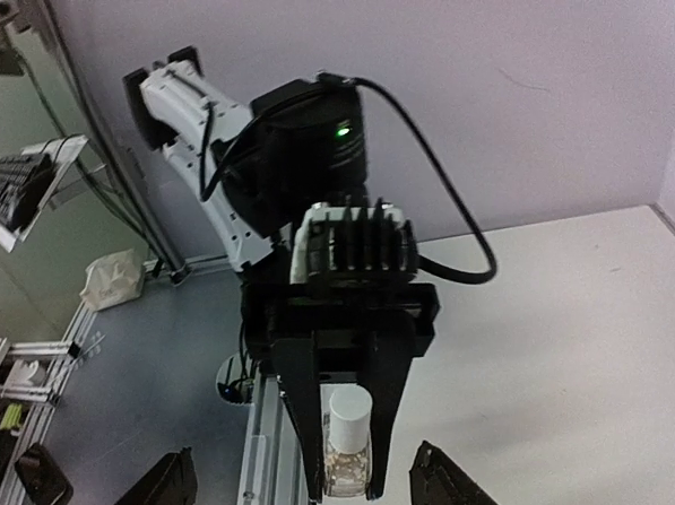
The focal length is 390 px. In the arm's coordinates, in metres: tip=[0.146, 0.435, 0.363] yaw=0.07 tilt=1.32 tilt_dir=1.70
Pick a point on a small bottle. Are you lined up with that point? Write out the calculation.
Small bottle: pixel (347, 424)
Where the gripper would land, going straight down: below the image
Offset right in the image ≈ 0.005 m
Offset up in the image ≈ 0.030 m
Image right, in the arm's axes = (cos(yaw), sin(yaw)) = (cos(0.07), sin(0.07)) = (0.998, 0.070)
Image up, in the arm's axes = (-sin(yaw), cos(yaw)) = (-0.070, 0.998)
Move = offset right · image right + offset up · image up = 0.005 · (0.998, 0.070) + 0.030 · (-0.070, 0.998) = (0.003, 0.030) m
New position = tip + move = (0.146, 0.435) + (0.003, 0.030) = (0.149, 0.465) m
Length of the move = √(0.003² + 0.030²) = 0.030 m
Lined up (within 0.02 m)? 0.030 ≥ 0.02, so no
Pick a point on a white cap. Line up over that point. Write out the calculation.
White cap: pixel (352, 401)
Where the gripper would land, going straight down: below the image
Offset right in the image ≈ 0.009 m
Offset up in the image ≈ 0.037 m
Image right, in the arm's axes = (cos(yaw), sin(yaw)) = (cos(0.07), sin(0.07)) = (0.998, 0.070)
Image up, in the arm's axes = (-sin(yaw), cos(yaw)) = (-0.070, 0.998)
Move = offset right · image right + offset up · image up = 0.009 · (0.998, 0.070) + 0.037 · (-0.070, 0.998) = (0.006, 0.038) m
New position = tip + move = (0.146, 0.435) + (0.006, 0.038) = (0.152, 0.473) m
Length of the move = √(0.006² + 0.038²) = 0.038 m
Lined up already (within 0.02 m)? 0.038 ≥ 0.02, so no
